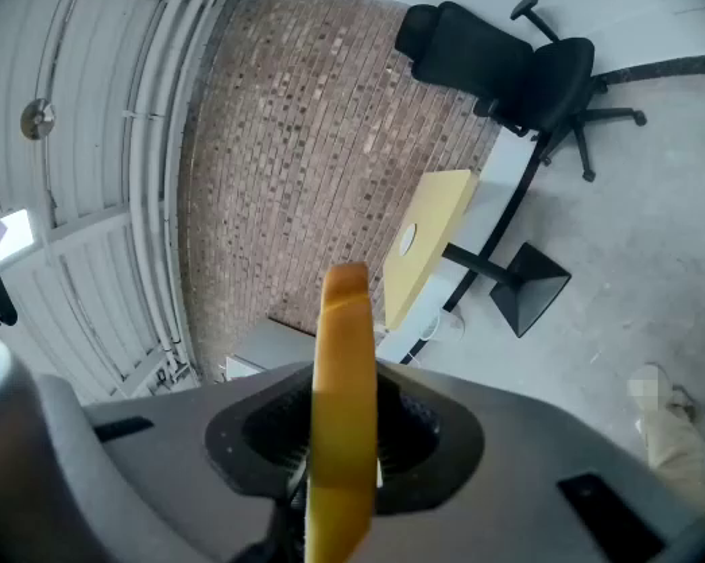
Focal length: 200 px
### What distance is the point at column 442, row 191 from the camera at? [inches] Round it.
The depth is 26 in.

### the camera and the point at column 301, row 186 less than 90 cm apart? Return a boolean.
false

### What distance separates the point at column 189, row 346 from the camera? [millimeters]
Its depth is about 2722 mm.

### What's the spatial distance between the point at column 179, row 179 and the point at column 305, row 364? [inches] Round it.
Around 87 in.

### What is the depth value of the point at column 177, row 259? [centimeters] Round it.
The point at column 177, row 259 sits about 182 cm away.

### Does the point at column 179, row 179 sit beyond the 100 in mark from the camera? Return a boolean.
false

